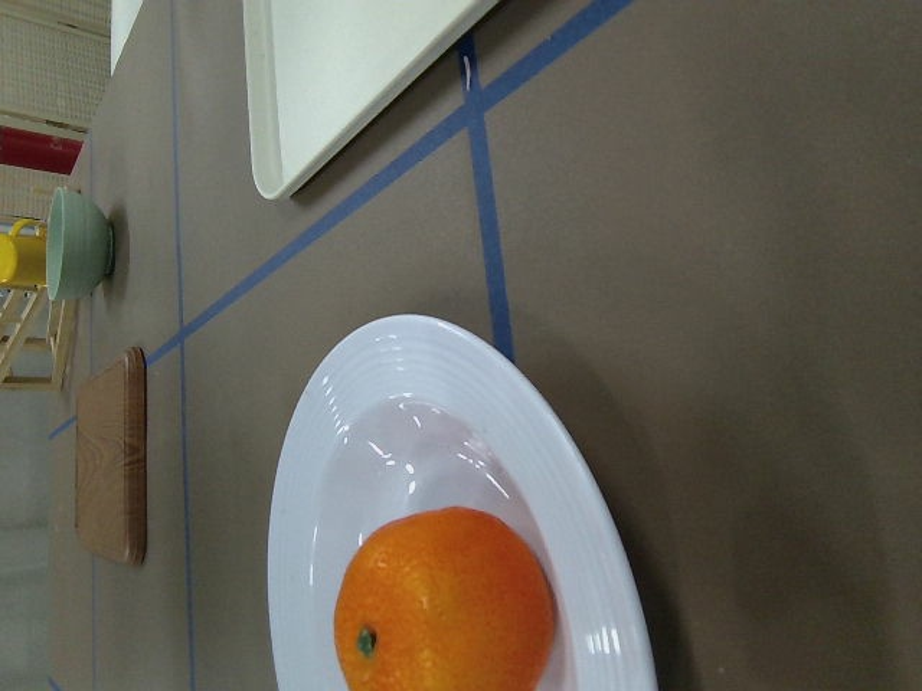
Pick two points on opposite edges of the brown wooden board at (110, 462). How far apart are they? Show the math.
True span ≈ 20.2 cm
Edge pixels: (110, 366), (110, 557)
Apparent span = 557 - 366 = 191 px
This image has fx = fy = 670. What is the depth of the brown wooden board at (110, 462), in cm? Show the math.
Distance = focal length × true span / apparent span = 670 × 20.2 / 191 = 70.9 cm
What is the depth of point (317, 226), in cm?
37.6
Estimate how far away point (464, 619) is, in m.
0.19
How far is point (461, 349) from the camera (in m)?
0.21
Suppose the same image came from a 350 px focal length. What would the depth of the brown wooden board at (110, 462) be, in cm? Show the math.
Distance = focal length × true span / apparent span = 350 × 20.2 / 191 = 37.0 cm
